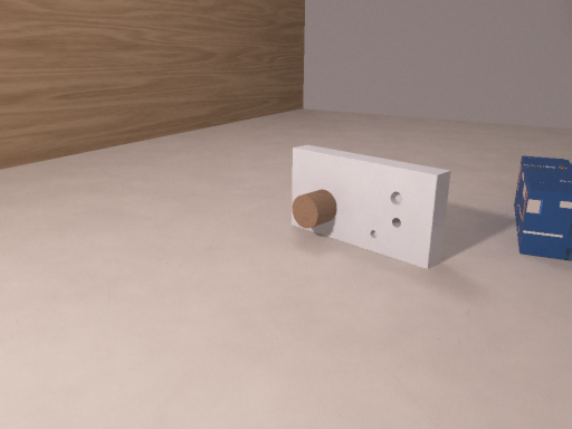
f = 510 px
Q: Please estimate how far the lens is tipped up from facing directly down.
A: 72°
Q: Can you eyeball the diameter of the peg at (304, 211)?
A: 34 mm
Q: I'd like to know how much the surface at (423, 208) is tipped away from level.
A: 90°
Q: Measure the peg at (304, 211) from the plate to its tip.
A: 30 mm
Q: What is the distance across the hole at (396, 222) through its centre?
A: 9 mm
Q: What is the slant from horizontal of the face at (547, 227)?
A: 90°
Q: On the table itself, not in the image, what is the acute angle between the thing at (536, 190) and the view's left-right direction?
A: 68°
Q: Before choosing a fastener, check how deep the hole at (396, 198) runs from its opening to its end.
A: 8 mm
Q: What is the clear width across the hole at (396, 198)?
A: 12 mm
